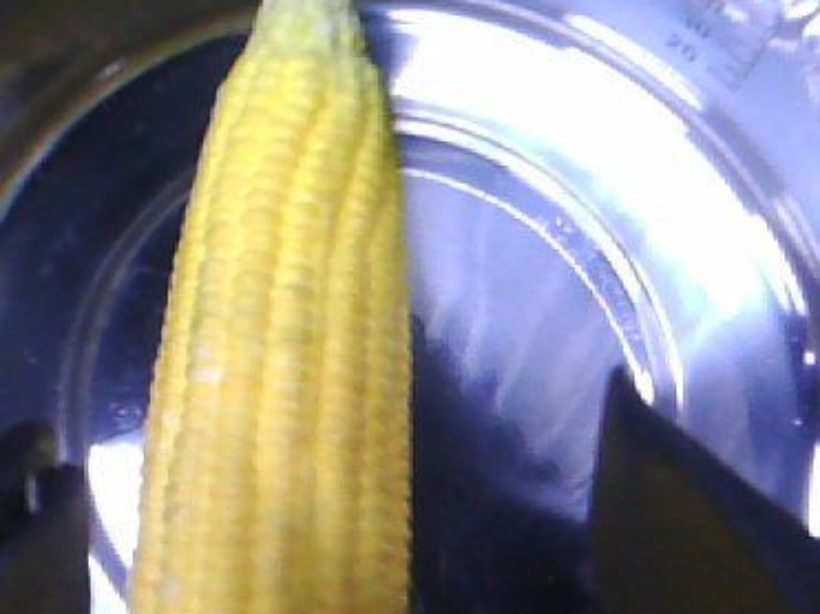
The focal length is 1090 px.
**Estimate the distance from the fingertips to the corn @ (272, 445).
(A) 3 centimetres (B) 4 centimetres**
B

